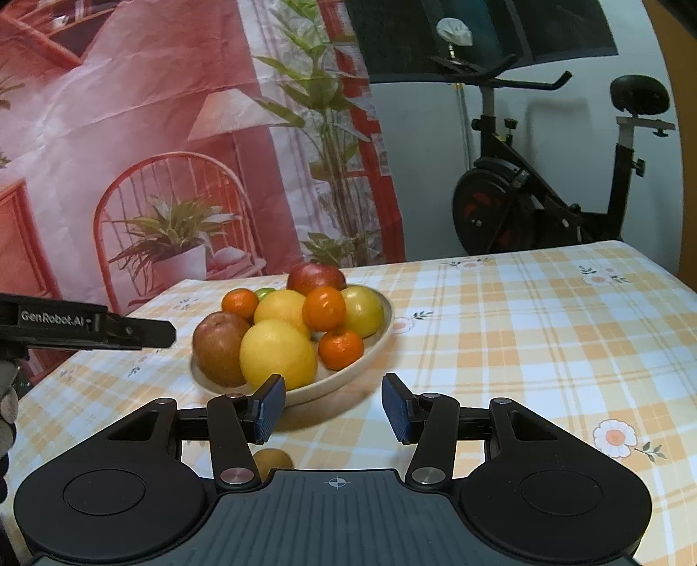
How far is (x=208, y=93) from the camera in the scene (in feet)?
2.137

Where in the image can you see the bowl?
(370, 352)

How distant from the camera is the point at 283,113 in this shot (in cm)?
77.6

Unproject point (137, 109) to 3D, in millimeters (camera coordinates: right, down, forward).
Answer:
(-468, -465, 566)

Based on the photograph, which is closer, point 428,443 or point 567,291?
point 428,443

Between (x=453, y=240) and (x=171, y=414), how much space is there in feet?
5.383

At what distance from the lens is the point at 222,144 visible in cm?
71.4

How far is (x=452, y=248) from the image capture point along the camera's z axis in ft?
5.119

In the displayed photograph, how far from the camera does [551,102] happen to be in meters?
0.904

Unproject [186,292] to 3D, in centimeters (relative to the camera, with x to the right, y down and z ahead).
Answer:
(-29.6, -2.5, 61.0)

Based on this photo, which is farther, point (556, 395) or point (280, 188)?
point (280, 188)

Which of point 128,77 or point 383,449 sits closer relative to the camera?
point 383,449

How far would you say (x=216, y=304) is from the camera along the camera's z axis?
49.8 centimetres

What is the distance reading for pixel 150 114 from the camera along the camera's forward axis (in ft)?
1.935

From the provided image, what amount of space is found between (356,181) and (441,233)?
0.740 meters

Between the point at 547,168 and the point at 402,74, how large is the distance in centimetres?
83.8

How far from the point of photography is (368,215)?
99.7 centimetres

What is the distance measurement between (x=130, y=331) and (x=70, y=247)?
0.646 m
